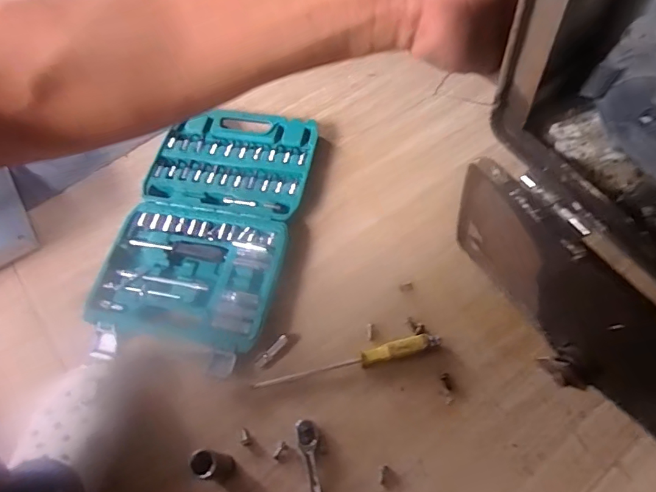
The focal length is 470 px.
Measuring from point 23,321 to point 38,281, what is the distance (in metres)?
0.059

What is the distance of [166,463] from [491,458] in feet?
1.215

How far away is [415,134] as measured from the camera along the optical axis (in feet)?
2.495

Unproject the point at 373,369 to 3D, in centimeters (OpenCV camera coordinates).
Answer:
(5.7, 15.2, 58.2)

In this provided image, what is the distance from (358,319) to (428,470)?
19.5 cm

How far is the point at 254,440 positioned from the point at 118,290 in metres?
0.272

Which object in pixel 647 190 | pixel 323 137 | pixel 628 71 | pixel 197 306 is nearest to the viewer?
pixel 628 71

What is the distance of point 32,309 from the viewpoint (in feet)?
2.245

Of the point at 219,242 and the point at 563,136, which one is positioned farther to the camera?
the point at 219,242

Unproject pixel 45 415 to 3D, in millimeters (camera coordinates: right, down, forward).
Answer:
(-318, 191, 551)

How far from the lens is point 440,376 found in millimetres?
578

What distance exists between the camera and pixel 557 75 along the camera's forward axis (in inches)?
10.18

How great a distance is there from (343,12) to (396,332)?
0.456 metres

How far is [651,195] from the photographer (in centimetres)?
23.0

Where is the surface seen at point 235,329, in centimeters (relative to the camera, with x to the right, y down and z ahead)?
(-11.7, 10.6, 61.1)

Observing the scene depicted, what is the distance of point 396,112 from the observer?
31.13 inches

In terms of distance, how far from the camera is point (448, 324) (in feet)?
1.974

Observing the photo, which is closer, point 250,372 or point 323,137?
point 250,372

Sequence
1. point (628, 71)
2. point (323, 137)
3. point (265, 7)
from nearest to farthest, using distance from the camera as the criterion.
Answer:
point (628, 71)
point (265, 7)
point (323, 137)

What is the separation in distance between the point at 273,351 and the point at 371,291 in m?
0.148

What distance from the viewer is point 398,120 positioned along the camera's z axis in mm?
783

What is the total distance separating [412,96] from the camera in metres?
0.802

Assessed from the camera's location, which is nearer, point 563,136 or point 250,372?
point 563,136
